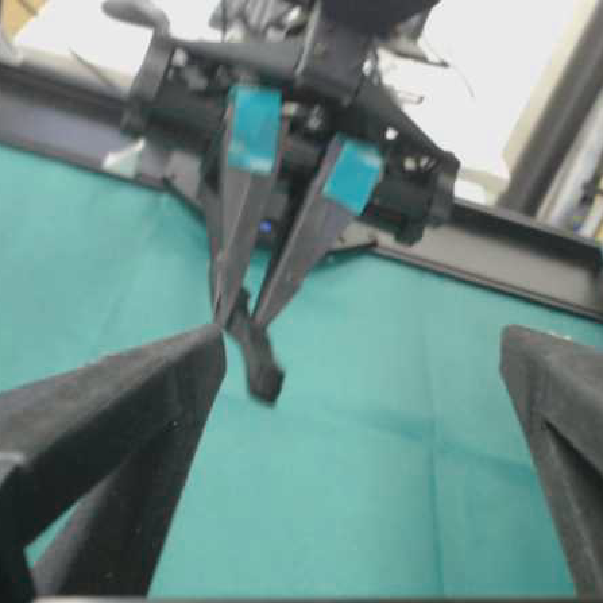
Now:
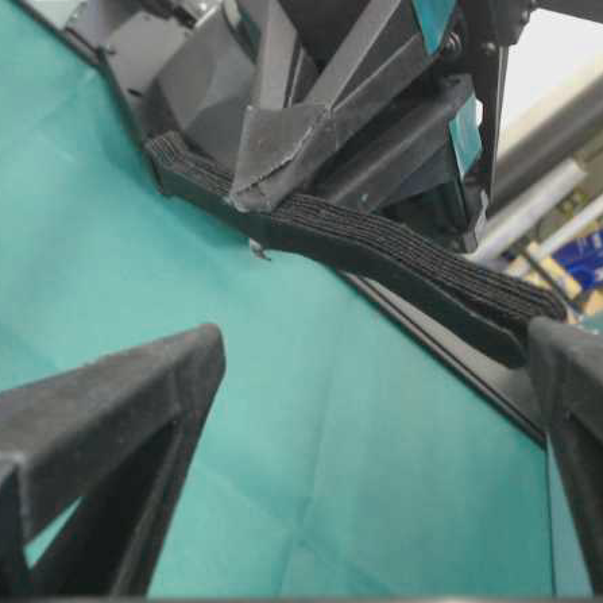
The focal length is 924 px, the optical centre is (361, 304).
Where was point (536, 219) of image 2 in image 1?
[599, 155]
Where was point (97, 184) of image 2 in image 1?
[200, 268]
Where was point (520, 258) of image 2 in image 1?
[597, 197]
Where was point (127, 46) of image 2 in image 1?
[181, 169]
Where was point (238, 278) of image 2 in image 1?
[325, 293]
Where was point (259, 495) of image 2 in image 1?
[396, 430]
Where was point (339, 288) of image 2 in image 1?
[409, 272]
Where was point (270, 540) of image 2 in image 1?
[414, 456]
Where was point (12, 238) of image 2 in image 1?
[158, 324]
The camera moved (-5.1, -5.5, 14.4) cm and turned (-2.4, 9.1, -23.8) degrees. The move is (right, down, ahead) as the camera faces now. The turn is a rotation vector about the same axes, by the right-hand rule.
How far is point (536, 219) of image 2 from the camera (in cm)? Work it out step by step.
Match in image 1: (599, 155)
Lens distortion: small
Without the rotation = (599, 155) rotated by (2.4, -9.1, 23.8) degrees = (498, 198)
Shift in x = 498 - 536 = -38 px
Pixels from centre = 498 - 361 = 137 px
Depth = (focal length * move right - pixels from centre * move ahead) / shift = (924 * (-5.1) - 137 * 14.4) / (-38) = (-4712.4 - 1972.8) / (-38) = -6685.2 / (-38) = 175.9 cm
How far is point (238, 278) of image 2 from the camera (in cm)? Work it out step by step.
Match in image 1: (325, 293)
Lens distortion: small
Without the rotation = (325, 293) rotated by (2.4, -9.1, 23.8) degrees = (196, 210)
Shift in y = 210 - 278 = -68 px
Pixels from centre = 210 - 304 = -94 px
Depth = (focal length * move down - pixels from centre * move ahead) / shift = (924 * (-5.5) - (-94) * 14.4) / (-68) = (-5082 - (-1353.6)) / (-68) = -3728.4 / (-68) = 54.8 cm
